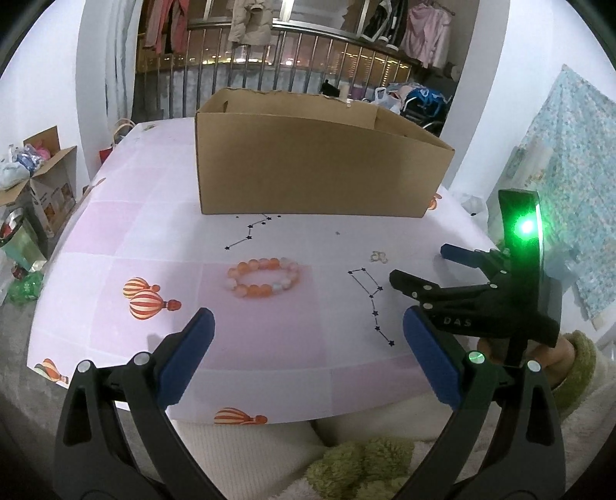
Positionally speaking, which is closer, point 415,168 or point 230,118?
point 230,118

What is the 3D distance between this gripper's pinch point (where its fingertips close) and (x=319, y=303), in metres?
0.06

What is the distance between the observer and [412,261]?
25.2 cm

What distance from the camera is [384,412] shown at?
0.433 feet

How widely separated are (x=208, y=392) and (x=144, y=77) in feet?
8.66

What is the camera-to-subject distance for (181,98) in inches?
69.04

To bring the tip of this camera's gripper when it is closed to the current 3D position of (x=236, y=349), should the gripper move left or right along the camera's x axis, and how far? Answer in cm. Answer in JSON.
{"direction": "left", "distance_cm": 5.2}

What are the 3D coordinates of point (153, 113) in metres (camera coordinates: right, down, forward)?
(-1.585, -1.340, 1.728)

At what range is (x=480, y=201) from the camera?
1.22 m

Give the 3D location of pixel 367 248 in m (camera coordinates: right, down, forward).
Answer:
(0.062, 0.003, 0.252)

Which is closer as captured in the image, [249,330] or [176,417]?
[176,417]

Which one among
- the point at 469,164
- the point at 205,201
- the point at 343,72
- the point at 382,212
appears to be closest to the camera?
the point at 205,201

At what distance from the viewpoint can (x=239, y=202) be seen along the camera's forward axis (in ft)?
0.78

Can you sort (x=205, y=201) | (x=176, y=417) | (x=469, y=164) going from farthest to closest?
(x=469, y=164)
(x=205, y=201)
(x=176, y=417)

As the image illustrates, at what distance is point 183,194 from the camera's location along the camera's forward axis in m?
0.26

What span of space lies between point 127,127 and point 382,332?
142.9cm

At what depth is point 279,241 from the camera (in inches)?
9.20

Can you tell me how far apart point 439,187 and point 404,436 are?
0.47 meters

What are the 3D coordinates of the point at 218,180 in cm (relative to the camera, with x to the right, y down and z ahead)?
(-9.0, -6.3, 21.5)

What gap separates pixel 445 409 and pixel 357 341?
0.330 feet

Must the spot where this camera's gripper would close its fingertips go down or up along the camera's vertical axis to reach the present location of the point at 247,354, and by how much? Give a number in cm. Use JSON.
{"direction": "down", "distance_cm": 4.2}

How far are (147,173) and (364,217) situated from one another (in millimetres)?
328

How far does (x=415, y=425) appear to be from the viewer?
12.4 cm

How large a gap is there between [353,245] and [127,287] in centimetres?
22.9

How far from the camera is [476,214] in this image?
1.26 m

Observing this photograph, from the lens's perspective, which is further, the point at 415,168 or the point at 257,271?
the point at 415,168

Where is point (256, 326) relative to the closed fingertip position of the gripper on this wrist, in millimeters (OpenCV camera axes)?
(-39, 26, 35)
